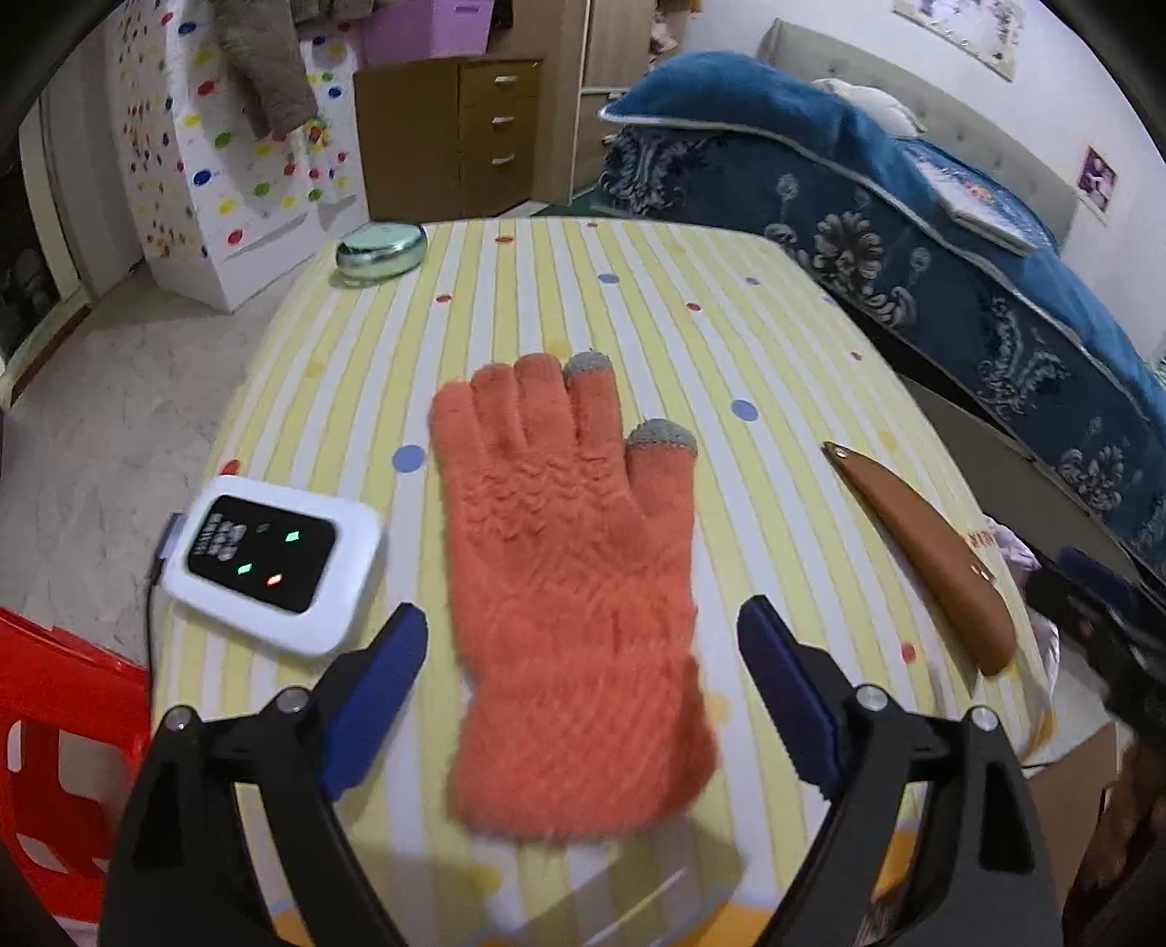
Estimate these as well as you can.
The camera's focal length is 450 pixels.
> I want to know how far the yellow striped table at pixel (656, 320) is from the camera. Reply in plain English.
About 25.4 centimeters from the camera.
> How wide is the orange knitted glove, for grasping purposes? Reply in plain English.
8.2 centimeters wide.
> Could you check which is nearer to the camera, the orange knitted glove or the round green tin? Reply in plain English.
It's the orange knitted glove.
